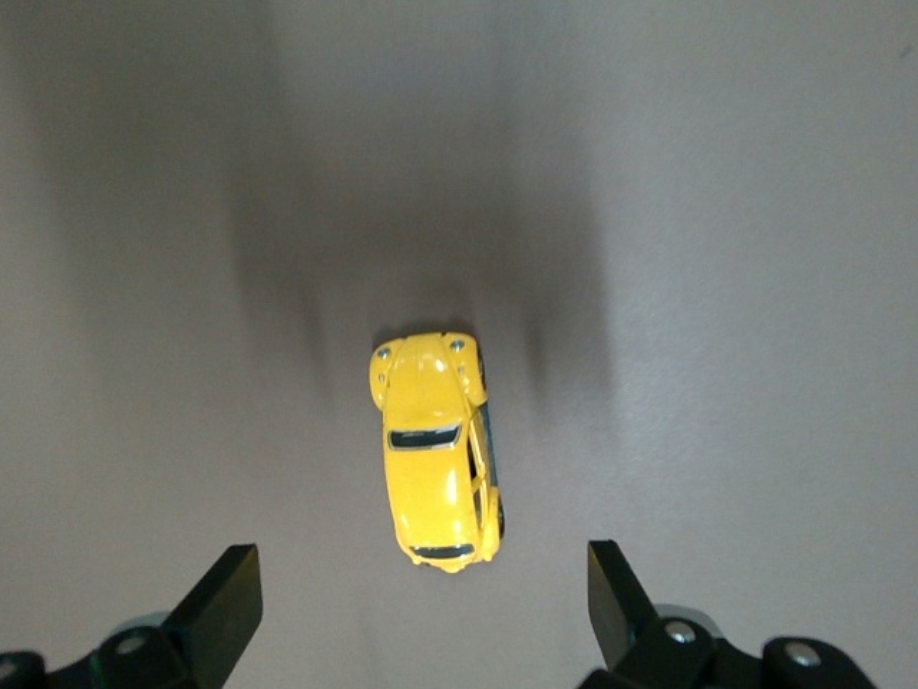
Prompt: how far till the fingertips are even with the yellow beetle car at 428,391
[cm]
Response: Around 4.5 centimeters to go.

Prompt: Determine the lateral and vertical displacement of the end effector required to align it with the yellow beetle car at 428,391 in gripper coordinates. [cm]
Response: Go 0.1 centimeters left and 3.9 centimeters up.

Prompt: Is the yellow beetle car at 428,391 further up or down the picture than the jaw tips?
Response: In the picture, the yellow beetle car at 428,391 appears further up.

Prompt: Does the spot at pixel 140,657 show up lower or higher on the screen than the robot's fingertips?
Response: In the camera image, the spot at pixel 140,657 appears lower than the robot's fingertips.

